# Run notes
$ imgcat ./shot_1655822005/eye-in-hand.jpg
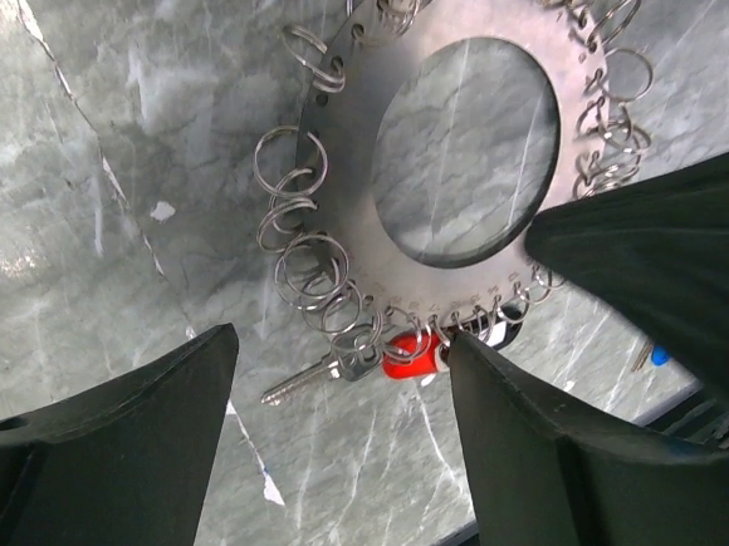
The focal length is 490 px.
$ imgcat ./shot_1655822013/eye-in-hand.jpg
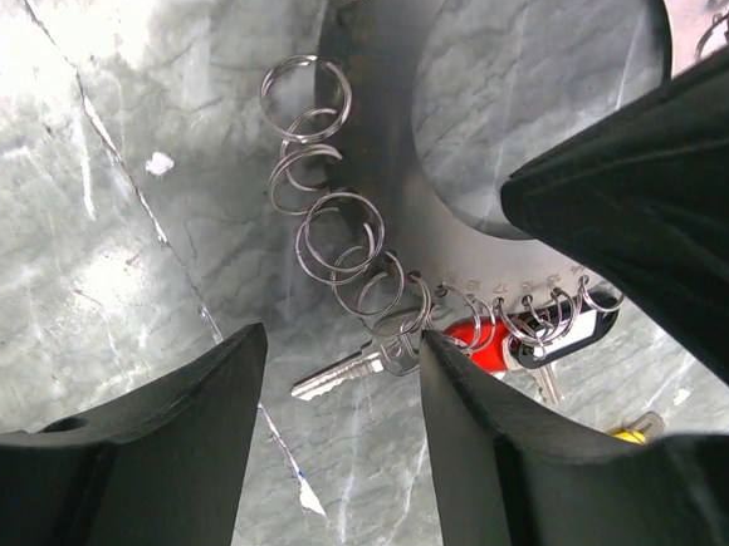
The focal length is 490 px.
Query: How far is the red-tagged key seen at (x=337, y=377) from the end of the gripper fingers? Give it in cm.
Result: roughly 2.9 centimeters
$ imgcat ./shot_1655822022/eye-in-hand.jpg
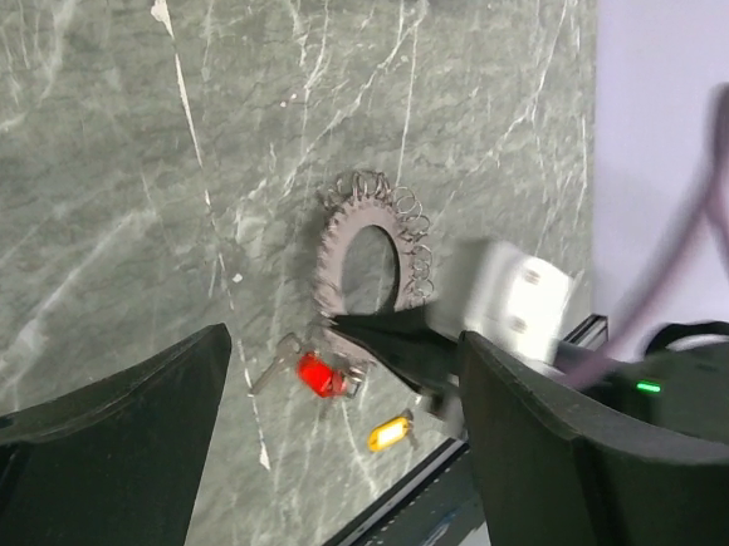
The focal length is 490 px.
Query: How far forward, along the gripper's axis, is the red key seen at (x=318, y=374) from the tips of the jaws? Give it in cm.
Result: Around 10.2 centimeters forward.
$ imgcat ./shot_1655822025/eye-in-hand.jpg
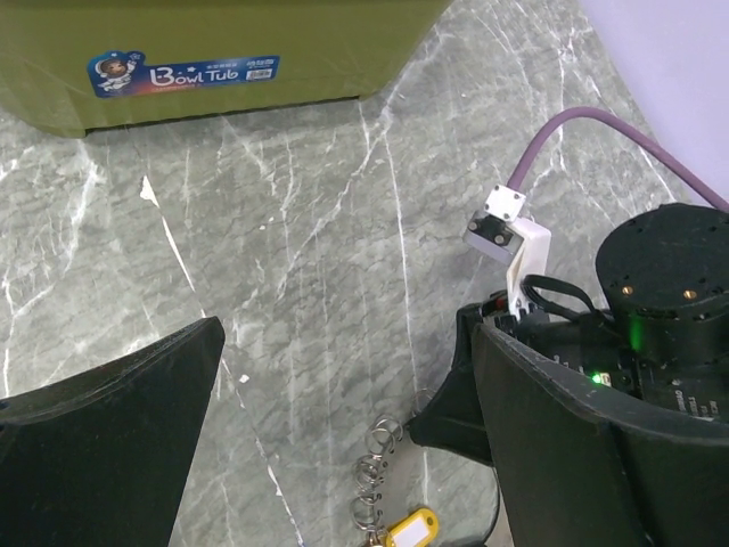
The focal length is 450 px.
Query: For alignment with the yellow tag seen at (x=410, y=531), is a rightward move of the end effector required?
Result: yes
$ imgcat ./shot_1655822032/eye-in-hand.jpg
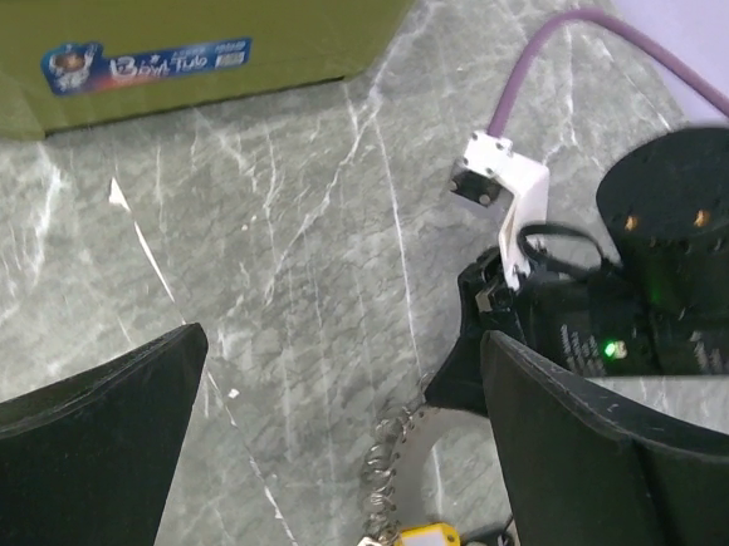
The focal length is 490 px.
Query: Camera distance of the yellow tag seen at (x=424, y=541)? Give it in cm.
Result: Around 32.9 centimeters.
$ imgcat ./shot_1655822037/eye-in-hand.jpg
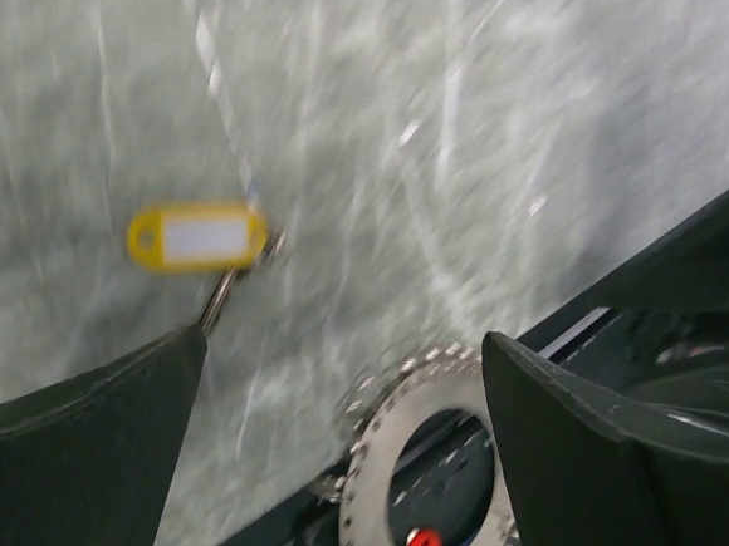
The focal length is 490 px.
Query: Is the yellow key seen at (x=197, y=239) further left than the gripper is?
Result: yes
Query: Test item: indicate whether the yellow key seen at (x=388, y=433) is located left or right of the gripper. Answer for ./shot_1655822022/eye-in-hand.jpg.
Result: Right, judging by the image.
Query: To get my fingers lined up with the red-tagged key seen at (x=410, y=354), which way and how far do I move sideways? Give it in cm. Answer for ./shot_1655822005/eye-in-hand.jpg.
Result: About 2.7 centimeters to the right, I think.
